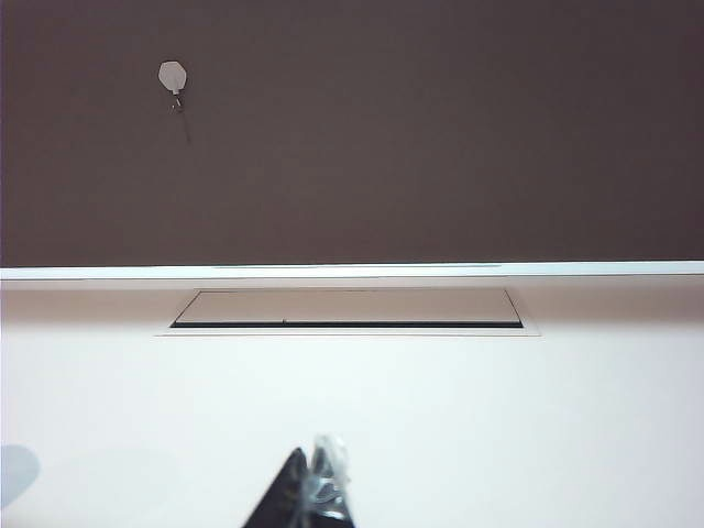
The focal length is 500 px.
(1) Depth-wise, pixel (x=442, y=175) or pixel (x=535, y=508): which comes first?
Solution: The closer one is pixel (x=535, y=508).
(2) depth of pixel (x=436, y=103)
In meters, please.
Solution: About 0.545 m.
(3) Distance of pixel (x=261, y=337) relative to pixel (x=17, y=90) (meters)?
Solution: 0.399 m or so.
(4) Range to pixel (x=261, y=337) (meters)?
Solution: The depth is 0.506 m.
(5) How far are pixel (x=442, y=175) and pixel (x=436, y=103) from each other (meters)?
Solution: Roughly 0.079 m in a straight line.
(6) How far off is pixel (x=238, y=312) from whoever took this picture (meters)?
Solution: About 0.559 m.
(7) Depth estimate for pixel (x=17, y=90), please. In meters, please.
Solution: 0.566 m, roughly.
